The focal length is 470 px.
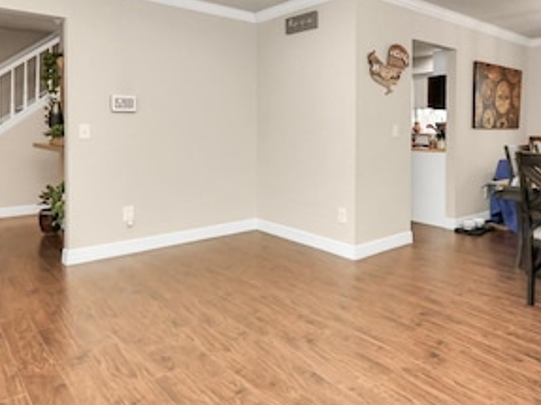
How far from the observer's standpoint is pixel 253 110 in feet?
17.2

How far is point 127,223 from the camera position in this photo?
15.2 feet

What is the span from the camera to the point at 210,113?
195 inches

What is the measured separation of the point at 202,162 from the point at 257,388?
9.93ft

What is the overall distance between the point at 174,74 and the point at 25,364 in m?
2.86

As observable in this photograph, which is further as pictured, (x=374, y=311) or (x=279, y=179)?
(x=279, y=179)

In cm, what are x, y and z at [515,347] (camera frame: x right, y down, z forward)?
(133, 77, 247)

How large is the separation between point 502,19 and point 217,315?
443 centimetres

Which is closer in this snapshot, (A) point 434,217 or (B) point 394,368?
(B) point 394,368

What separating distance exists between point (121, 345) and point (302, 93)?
276cm

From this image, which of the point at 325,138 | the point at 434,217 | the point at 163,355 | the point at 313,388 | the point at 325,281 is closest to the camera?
the point at 313,388

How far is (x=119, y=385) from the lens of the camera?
243 cm

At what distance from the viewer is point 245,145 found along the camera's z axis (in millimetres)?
5248

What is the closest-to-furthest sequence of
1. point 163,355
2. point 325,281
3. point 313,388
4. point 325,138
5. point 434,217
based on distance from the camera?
point 313,388
point 163,355
point 325,281
point 325,138
point 434,217

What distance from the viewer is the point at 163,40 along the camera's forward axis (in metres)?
4.57

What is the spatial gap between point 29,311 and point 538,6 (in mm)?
5049

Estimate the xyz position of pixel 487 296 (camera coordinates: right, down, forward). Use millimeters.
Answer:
(1533, 648, 3201)

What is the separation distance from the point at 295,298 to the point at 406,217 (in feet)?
6.00

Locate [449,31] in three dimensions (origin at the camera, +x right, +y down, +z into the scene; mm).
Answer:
(1989, -1901, 4763)

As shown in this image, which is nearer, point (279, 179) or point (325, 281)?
point (325, 281)

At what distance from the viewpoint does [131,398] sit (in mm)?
2313

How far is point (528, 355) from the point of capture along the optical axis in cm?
239

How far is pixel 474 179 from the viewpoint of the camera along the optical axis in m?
5.37
